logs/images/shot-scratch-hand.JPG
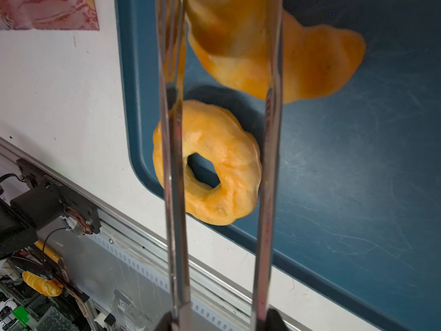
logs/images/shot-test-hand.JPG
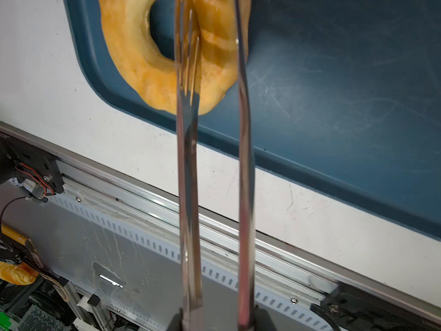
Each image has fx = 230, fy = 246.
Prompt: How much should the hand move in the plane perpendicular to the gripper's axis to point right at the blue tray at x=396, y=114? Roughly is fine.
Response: Right 112 mm, then up 66 mm.

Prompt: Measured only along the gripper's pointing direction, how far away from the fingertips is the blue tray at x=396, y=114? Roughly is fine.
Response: 89 mm.

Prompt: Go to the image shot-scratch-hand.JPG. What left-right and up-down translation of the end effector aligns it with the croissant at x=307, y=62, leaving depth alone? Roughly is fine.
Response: Right 43 mm, then up 92 mm.

